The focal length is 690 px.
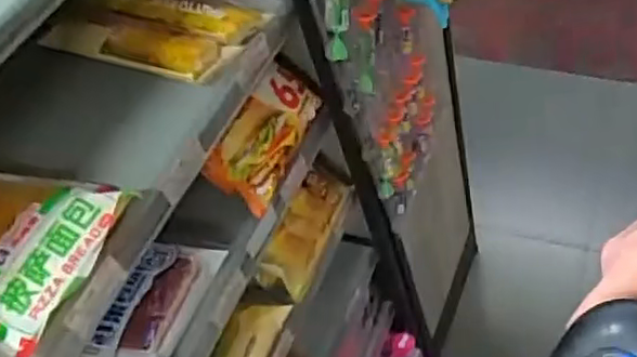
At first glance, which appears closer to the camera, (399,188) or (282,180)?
(282,180)

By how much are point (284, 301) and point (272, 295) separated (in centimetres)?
1.7

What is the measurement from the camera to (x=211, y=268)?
29.32 inches

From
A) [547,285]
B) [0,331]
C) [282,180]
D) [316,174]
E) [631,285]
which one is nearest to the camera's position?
[631,285]

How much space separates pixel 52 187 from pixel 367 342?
2.460ft

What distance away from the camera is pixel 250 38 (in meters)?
0.687

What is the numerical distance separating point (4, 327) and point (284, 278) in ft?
1.289

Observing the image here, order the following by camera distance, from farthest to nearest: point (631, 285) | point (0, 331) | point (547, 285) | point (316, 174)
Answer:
point (547, 285) > point (316, 174) > point (0, 331) > point (631, 285)

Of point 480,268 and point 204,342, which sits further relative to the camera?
point 480,268

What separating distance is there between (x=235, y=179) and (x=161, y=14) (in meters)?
0.186

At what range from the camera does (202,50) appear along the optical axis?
665mm

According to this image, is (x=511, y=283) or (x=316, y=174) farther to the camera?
(x=511, y=283)

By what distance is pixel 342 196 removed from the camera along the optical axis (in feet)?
3.186

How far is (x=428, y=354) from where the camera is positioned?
1465 millimetres

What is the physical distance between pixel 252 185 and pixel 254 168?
0.022 metres

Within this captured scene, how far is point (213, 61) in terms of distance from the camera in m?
0.668

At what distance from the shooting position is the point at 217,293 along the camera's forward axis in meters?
0.741

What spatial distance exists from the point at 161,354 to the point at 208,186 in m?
0.183

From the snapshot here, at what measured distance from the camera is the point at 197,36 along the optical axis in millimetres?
688

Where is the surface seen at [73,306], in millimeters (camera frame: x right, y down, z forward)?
(-170, 90, 554)

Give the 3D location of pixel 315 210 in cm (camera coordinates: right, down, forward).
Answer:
(0.1, 4.0, 92.9)

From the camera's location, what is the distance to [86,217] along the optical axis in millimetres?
583

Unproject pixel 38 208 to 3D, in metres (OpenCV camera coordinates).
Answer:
(-0.211, 0.020, 0.595)
